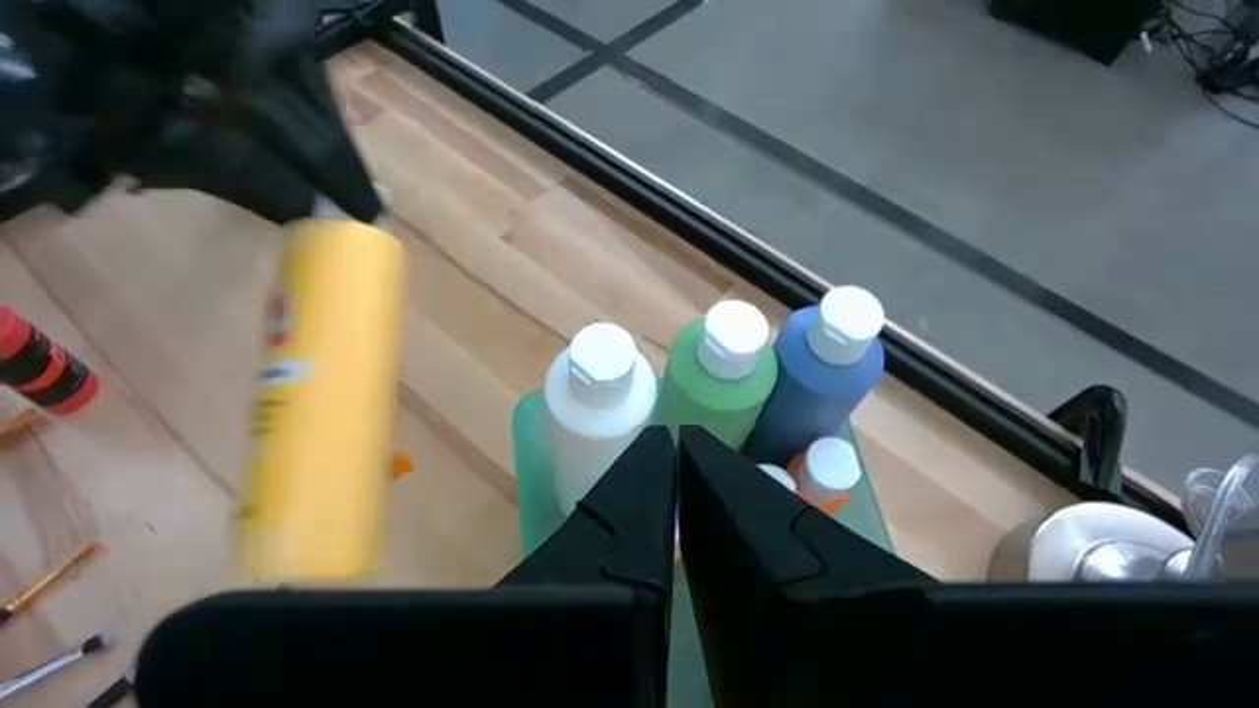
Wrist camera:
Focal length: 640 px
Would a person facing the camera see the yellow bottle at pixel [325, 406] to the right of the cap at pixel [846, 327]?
yes
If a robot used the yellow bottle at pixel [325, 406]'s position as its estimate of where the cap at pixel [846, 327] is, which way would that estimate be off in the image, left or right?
left
